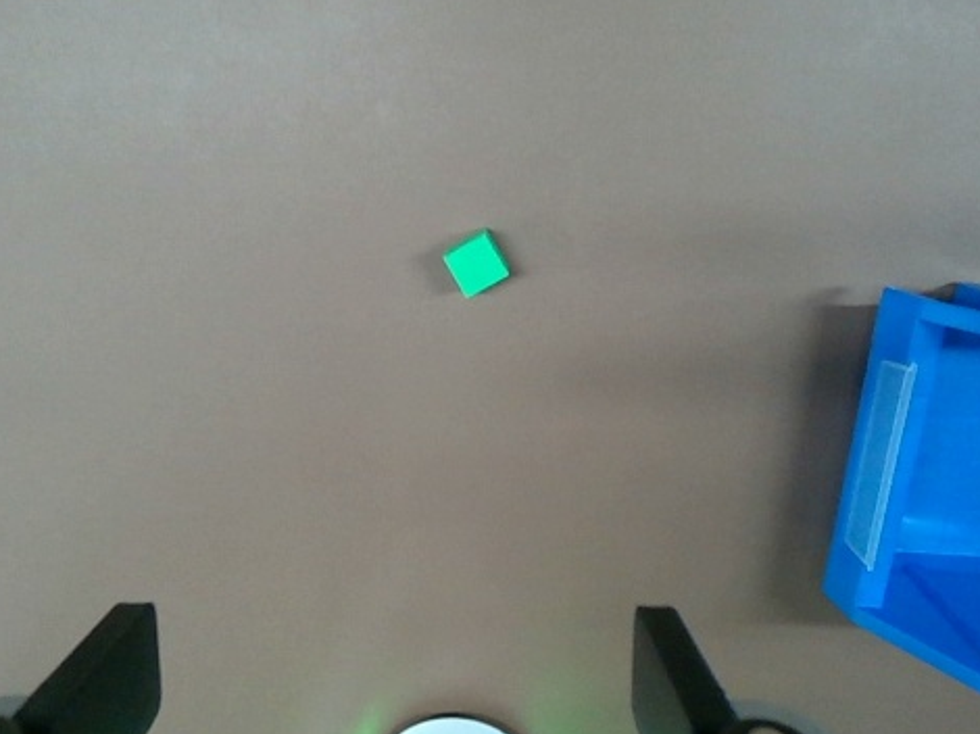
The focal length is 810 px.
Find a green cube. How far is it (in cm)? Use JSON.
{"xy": [476, 265], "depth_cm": 58.1}
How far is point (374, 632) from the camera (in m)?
0.692
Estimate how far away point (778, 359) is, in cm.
60.7
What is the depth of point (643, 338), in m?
0.609
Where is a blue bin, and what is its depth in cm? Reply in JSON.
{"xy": [968, 557], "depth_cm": 64.1}
